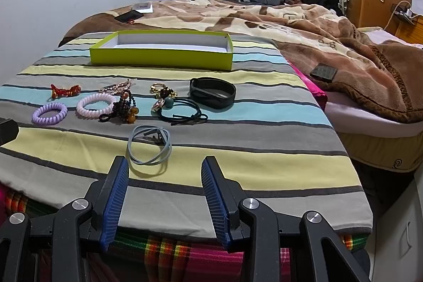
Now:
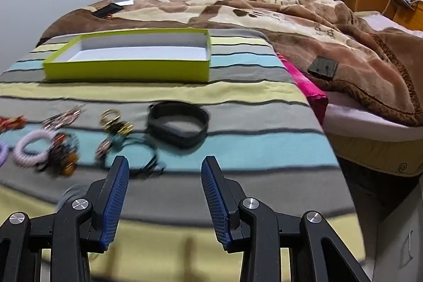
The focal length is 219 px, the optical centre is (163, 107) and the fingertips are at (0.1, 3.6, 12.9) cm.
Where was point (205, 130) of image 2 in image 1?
[233, 97]
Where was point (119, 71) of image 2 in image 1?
[158, 59]
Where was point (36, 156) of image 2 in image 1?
[99, 111]
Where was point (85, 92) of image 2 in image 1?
[132, 72]
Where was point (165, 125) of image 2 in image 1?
[204, 91]
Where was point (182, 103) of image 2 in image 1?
[216, 79]
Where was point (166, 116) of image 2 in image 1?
[202, 88]
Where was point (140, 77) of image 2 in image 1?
[176, 64]
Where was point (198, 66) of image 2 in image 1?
[223, 57]
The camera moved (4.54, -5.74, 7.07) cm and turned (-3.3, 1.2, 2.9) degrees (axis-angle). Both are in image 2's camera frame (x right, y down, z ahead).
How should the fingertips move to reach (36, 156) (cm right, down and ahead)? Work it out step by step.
In image 1: (99, 111)
Lens distortion: too large to triangulate
Estimated depth ~ 19.2 cm
Right of the camera ~ -13.0 cm
Down from the camera ~ 5.0 cm
Offset = (right, down, depth) - fingertips = (-13.0, 5.0, 19.2) - (0.1, 3.6, 12.9) = (-13.1, 1.4, 6.3) cm
Is that point where the fingertips would close? no
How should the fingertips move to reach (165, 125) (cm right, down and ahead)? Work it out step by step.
In image 1: (204, 91)
Lens distortion: small
Without the rotation = (204, 91) rotated by (3.3, -1.2, -2.9) degrees = (198, 76)
Shift in y = 76 - 125 = -49 px
Pixels from centre = 76 - 107 = -31 px
Depth = (focal length * move down - pixels from centre * move ahead) / shift = (219 * (-5.74) - (-31) * 7.07) / (-49) = (-1257.06 - (-219.17)) / (-49) = -1037.89 / (-49) = 21.2 cm
Right of the camera = (x - centre x) * depth / focal length = (165 - 163) * 21.2 / 219 = 0.2 cm
Down from the camera = (y - centre y) * depth / focal length = (125 - 107) * 21.2 / 219 = 1.7 cm
Offset = (right, down, depth) - fingertips = (0.2, 1.7, 21.2) - (0.1, 3.6, 12.9) = (0.1, -1.9, 8.3) cm
Is that point where the fingertips would close? no
